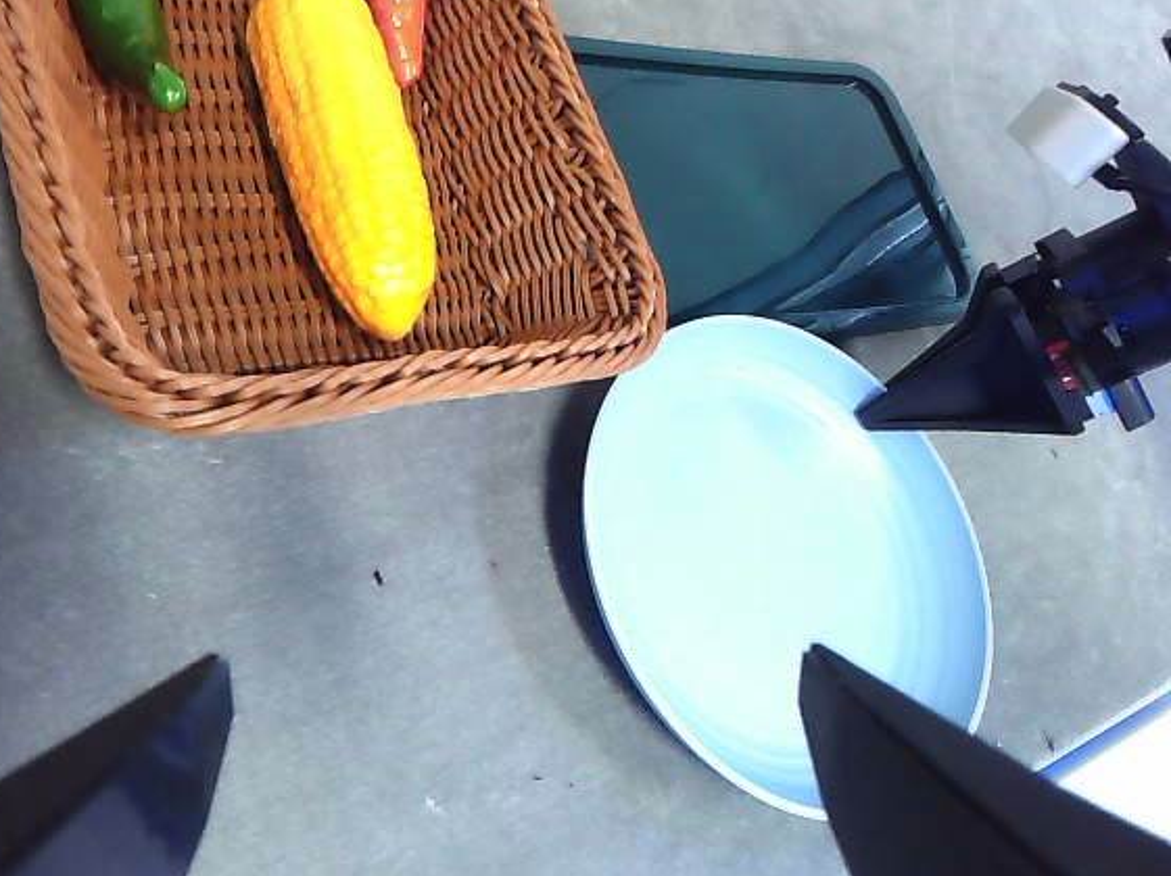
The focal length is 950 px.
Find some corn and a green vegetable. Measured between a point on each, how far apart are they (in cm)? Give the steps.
Corn: pixel (341, 144), depth ≈ 30.6 cm
Green vegetable: pixel (120, 17), depth ≈ 31.0 cm
Offset in the image plane ≈ 8.4 cm
Depth offset = 31.0 − 30.6 = 0.4 cm
Straight-line distance = √(offset in the image plane² + depth offset²) = √(8.4² + 0.4²) = 8.4 cm
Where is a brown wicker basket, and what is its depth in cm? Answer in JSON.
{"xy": [545, 197], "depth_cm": 35.4}
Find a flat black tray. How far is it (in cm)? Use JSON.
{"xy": [754, 178], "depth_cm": 48.7}
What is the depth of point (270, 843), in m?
0.275
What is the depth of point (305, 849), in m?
0.278
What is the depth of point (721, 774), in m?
0.350
